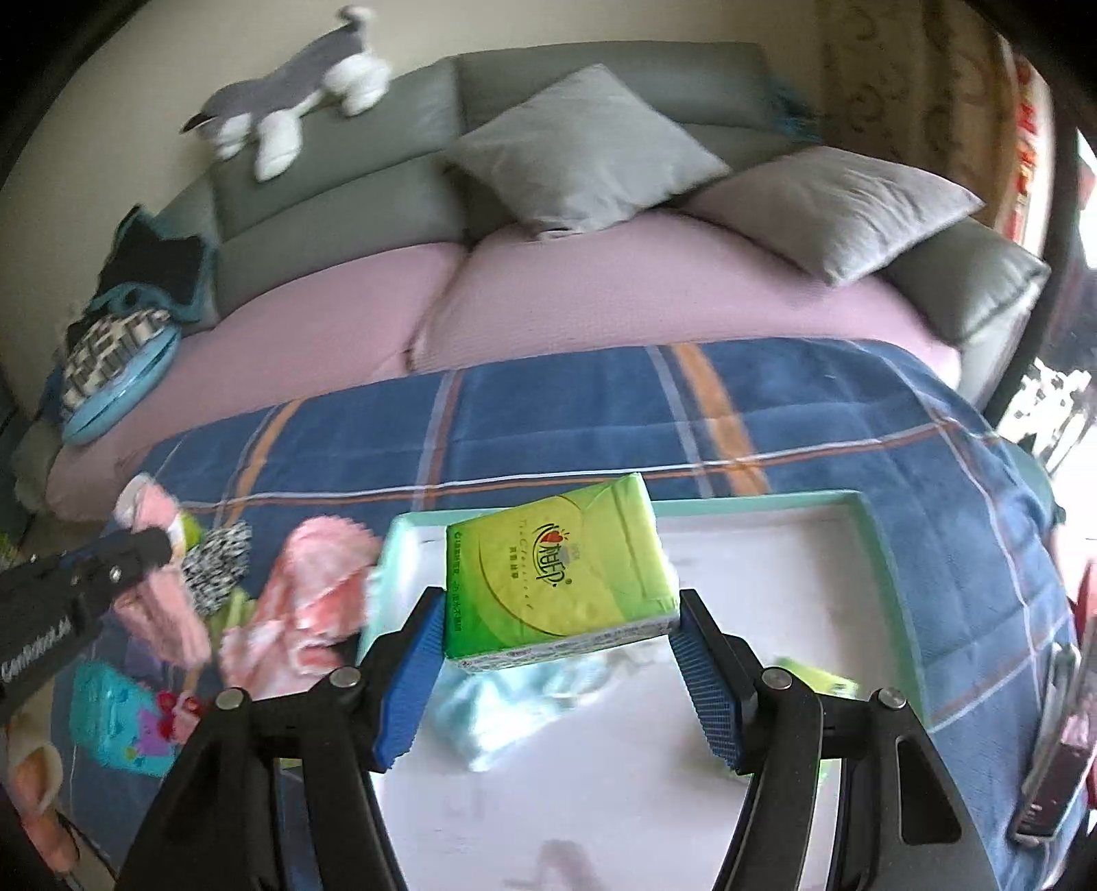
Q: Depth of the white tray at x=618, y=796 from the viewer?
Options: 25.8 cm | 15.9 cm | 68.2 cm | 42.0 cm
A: 15.9 cm
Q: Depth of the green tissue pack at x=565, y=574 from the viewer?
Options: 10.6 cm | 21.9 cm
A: 10.6 cm
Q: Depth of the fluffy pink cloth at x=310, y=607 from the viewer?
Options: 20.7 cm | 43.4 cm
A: 20.7 cm
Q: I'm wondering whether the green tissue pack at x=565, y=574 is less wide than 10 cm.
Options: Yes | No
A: Yes
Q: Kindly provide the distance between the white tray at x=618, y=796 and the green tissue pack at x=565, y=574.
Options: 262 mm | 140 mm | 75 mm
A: 140 mm
